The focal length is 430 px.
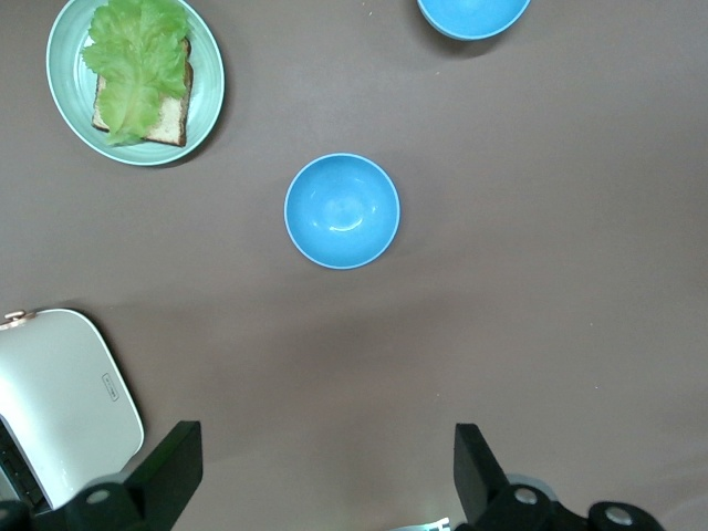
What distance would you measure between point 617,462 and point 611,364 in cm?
16.6

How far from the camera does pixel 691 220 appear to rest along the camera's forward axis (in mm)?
569

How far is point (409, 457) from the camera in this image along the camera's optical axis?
636 millimetres

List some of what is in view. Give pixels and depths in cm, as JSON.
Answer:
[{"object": "white toaster", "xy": [66, 399], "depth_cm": 48.5}, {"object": "blue bowl", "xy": [343, 210], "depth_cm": 54.3}]

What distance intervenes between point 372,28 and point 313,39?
7.1 cm

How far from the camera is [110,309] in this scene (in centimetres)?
57.5

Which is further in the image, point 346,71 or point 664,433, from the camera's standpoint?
point 664,433

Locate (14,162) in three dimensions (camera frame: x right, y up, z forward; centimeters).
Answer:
(-42.8, 13.5, 53.1)

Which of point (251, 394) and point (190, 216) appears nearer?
point (190, 216)

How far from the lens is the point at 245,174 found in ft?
1.778

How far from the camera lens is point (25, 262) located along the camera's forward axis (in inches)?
21.98

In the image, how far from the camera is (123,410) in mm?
574

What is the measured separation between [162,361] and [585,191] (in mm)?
615

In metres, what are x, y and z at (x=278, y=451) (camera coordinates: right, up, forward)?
(-0.117, -0.267, 0.628)

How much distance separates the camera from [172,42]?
46.8 cm

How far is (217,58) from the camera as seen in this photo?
0.496 metres

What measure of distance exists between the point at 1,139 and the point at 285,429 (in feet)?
1.720

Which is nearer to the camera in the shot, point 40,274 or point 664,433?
point 40,274
